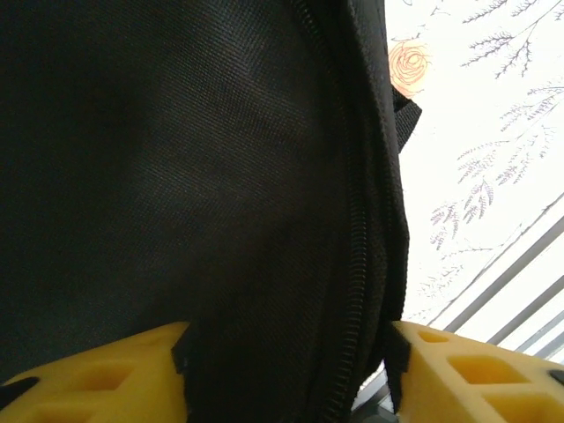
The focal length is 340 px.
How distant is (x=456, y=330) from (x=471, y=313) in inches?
0.63

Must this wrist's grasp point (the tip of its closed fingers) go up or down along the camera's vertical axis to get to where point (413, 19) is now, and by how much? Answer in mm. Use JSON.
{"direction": "up", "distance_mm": 127}

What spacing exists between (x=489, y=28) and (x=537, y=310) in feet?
0.56

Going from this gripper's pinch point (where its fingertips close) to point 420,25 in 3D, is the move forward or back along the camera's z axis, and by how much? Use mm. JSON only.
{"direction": "forward", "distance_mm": 71}

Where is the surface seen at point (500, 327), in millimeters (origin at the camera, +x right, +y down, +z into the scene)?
(141, 76, 222)

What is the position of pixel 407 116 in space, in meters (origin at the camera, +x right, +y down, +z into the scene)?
(0.063, -0.049, 0.174)

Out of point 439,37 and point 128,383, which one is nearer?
point 128,383

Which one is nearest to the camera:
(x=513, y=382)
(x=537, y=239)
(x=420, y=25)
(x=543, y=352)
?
(x=513, y=382)

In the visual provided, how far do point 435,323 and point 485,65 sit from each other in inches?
6.20

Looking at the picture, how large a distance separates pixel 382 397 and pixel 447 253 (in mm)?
129

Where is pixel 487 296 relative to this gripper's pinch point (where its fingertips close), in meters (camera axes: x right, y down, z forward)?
(0.126, 0.019, 0.121)

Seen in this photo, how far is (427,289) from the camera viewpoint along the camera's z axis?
217 millimetres

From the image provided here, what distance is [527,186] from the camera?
0.619 ft

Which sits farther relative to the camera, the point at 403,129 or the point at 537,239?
the point at 537,239

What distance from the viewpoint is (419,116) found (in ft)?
0.58

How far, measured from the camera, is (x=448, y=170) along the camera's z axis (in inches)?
7.44

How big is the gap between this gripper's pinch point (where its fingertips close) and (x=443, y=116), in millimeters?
145

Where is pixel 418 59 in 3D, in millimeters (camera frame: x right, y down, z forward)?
(66, -76, 170)

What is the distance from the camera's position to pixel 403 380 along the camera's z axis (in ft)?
0.27

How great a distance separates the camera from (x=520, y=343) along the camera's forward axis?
22.7 centimetres

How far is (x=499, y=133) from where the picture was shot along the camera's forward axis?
18.0 centimetres

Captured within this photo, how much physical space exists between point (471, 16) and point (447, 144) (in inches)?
2.39

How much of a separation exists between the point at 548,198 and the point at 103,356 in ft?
0.73

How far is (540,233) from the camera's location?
0.20 m

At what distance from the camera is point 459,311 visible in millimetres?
220

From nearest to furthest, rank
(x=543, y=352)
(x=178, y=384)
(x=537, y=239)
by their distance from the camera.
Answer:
(x=178, y=384)
(x=537, y=239)
(x=543, y=352)
